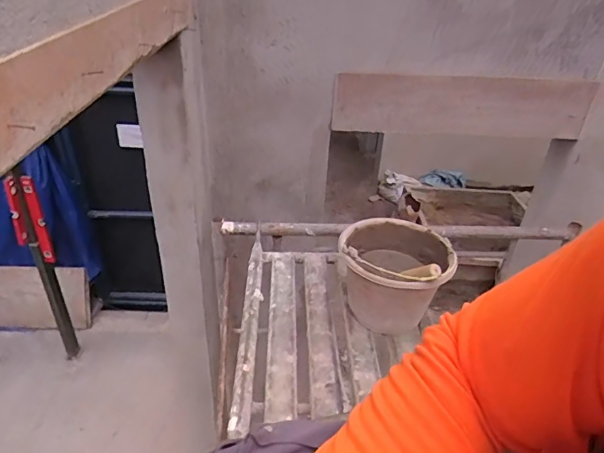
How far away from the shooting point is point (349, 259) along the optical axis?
3.456ft

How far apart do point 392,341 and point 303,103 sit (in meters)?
0.90

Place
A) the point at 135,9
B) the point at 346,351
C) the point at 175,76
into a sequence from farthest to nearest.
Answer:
the point at 175,76, the point at 346,351, the point at 135,9

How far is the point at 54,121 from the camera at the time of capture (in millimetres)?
630

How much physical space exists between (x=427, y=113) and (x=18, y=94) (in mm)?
1298

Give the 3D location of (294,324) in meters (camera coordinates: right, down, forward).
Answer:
(-0.019, 0.239, 1.130)

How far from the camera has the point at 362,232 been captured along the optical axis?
1.20m

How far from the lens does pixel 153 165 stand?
1460 millimetres

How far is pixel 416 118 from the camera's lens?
1.59 metres

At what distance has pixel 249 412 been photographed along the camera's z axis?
94.6 cm

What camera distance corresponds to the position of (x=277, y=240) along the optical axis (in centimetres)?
152.8

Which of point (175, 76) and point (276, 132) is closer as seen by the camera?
point (175, 76)

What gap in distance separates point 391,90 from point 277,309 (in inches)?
32.99

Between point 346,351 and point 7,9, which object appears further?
point 346,351

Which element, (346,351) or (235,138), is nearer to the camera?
(346,351)

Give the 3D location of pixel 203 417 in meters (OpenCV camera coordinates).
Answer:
(-0.453, 0.880, 2.130)

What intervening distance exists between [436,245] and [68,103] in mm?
867

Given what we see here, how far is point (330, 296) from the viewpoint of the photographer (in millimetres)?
1217

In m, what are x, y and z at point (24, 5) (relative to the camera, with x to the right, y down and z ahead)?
(-0.341, -0.272, 0.567)

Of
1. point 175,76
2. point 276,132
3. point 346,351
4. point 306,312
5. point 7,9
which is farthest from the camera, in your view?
point 276,132

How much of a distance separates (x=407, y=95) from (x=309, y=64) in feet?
1.14

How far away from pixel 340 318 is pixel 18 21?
87.9cm

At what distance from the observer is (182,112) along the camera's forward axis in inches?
52.62
